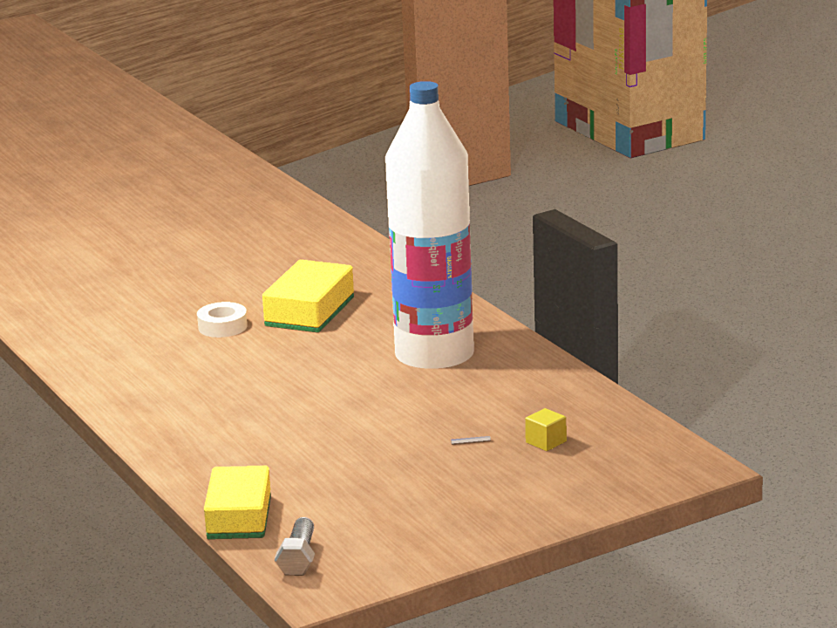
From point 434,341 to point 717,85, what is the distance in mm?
3687

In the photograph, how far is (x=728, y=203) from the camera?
5.21 meters

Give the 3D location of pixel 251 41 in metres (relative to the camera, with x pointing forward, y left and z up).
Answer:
(5.384, 0.401, 0.654)

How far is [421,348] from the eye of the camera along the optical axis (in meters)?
2.46

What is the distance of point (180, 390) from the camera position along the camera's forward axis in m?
2.44

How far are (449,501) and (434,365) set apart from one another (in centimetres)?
30.4

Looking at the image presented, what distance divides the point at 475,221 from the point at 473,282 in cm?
35.1

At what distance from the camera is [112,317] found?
103.44 inches

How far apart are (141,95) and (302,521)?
1405mm

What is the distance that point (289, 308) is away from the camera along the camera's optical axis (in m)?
2.56

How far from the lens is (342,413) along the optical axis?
237.2cm

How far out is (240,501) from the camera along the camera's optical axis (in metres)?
2.13

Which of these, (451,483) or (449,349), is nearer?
(451,483)

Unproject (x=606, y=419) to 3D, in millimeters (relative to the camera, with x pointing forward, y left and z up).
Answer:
(2335, -196, -110)

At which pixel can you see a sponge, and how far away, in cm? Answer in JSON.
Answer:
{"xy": [237, 502], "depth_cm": 213.2}

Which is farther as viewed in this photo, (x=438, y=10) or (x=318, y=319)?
(x=438, y=10)

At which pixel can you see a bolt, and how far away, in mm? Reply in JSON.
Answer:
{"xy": [296, 549], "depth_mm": 2056}

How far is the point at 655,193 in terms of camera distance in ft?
17.36
